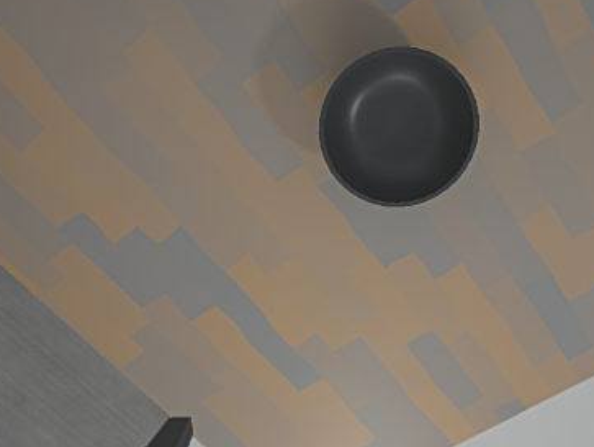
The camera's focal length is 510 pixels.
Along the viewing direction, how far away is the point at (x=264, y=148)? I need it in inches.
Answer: The point at (x=264, y=148) sits about 12.9 in away.
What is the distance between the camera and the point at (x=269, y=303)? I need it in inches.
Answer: About 14.7 in from the camera.
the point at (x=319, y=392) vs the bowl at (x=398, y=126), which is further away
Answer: The point at (x=319, y=392) is deeper.
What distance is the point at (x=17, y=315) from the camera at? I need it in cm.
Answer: The point at (x=17, y=315) sits about 65.7 cm away.
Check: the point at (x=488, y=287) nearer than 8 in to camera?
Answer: no
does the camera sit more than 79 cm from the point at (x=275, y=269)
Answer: no
